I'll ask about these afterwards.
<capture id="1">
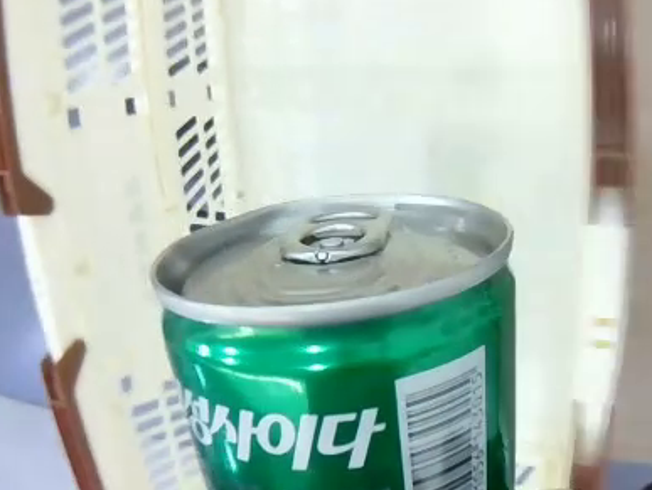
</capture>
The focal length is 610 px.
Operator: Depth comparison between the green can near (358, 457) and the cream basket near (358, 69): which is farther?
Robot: cream basket
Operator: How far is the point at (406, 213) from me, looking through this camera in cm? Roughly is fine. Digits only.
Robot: 12
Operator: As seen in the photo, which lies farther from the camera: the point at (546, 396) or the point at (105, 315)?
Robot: point at (546, 396)
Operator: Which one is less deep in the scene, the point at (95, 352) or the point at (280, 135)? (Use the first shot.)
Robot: point at (95, 352)
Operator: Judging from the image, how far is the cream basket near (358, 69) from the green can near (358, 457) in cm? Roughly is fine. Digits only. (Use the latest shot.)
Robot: 33
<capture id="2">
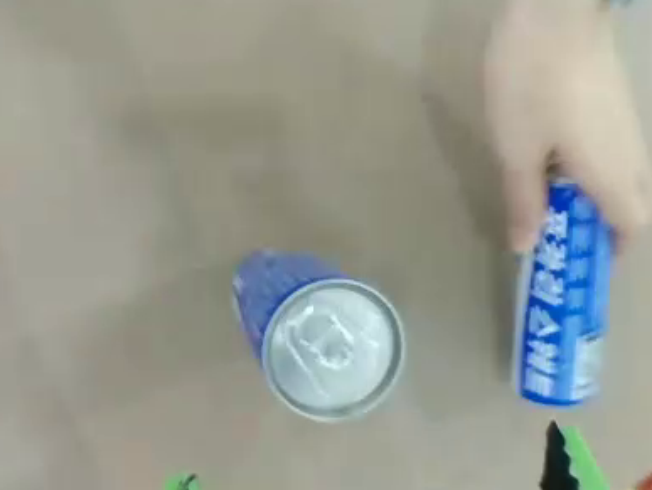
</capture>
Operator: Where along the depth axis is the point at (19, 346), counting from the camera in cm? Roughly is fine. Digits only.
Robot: 31
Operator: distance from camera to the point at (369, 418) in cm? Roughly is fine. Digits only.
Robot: 37
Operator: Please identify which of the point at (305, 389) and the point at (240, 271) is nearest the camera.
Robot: point at (305, 389)
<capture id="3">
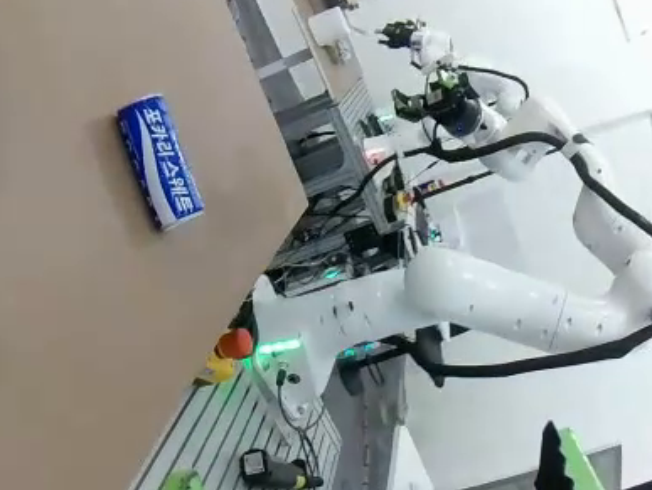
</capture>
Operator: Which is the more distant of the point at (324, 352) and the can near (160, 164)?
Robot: point at (324, 352)
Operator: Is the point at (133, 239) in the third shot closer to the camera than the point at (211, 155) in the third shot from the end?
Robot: No
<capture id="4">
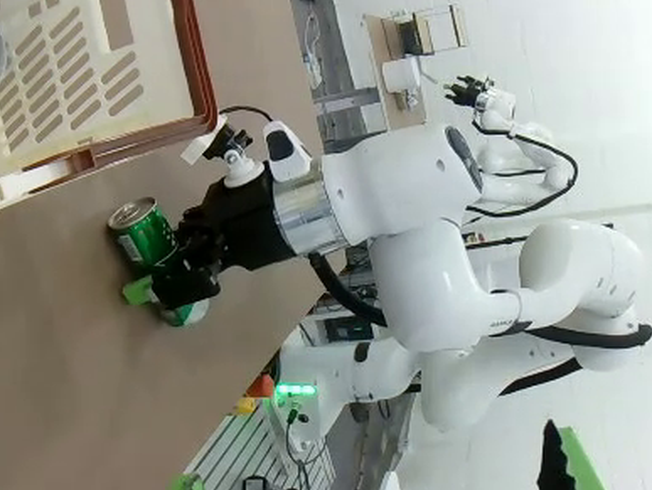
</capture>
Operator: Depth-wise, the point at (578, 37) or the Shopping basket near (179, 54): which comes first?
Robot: Shopping basket near (179, 54)
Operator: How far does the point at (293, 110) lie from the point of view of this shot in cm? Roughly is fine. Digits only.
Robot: 109
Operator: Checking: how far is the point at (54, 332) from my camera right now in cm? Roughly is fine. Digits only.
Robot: 48
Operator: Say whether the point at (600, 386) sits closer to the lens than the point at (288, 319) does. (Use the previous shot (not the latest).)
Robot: No
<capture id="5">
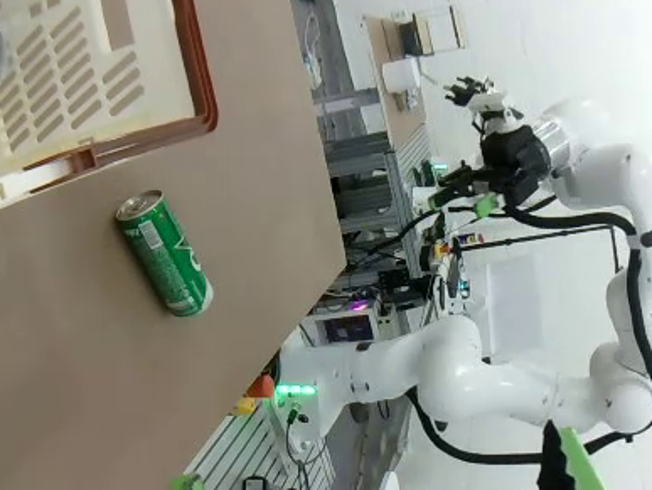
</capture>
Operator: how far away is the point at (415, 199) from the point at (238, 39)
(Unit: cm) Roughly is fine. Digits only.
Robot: 211
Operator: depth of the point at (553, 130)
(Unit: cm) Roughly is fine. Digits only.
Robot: 84
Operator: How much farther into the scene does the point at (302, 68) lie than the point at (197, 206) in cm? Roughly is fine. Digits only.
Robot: 42
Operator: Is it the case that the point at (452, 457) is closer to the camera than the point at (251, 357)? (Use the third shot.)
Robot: No
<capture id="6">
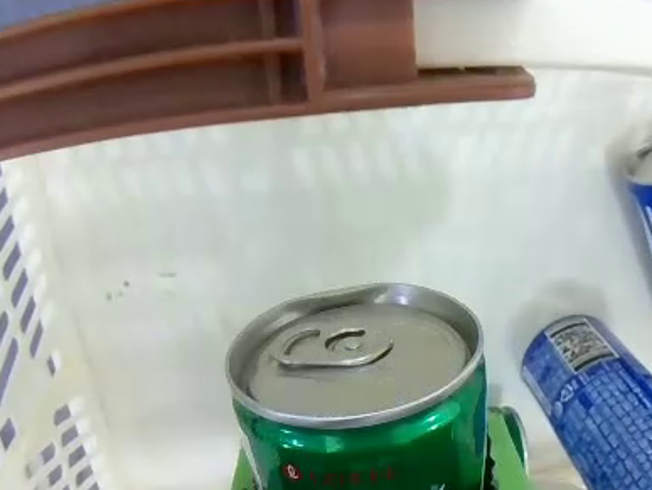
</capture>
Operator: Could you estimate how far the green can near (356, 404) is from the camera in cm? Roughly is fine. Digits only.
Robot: 10
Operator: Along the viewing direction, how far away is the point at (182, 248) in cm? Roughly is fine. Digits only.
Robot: 27
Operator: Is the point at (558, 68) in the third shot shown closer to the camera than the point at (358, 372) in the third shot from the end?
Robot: No
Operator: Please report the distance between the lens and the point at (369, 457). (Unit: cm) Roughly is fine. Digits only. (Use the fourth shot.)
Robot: 407
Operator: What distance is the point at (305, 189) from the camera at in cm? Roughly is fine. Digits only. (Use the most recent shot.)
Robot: 26
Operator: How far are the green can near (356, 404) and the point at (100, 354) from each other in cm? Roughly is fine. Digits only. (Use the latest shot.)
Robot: 21
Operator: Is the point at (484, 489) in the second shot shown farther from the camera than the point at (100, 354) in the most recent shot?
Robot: Yes
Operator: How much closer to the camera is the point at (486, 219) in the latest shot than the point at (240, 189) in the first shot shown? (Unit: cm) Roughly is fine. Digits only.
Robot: 17
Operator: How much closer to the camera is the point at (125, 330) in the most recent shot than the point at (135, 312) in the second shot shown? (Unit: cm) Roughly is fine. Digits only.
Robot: 5
